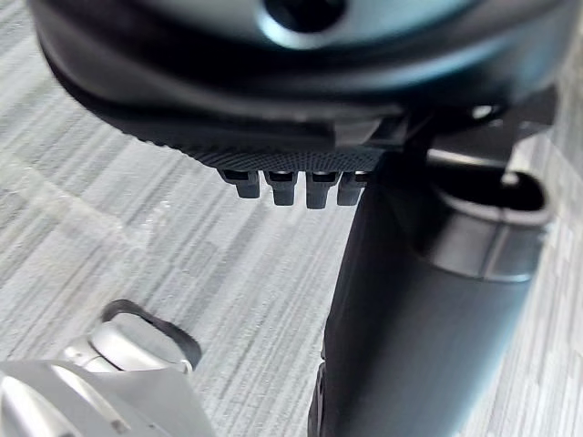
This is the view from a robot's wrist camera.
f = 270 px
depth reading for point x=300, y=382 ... 24 inches
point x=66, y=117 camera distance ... 20 inches
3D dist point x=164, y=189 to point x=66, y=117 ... 8 inches
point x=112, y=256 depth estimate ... 20 inches
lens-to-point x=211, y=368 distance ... 22 inches
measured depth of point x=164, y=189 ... 22 inches
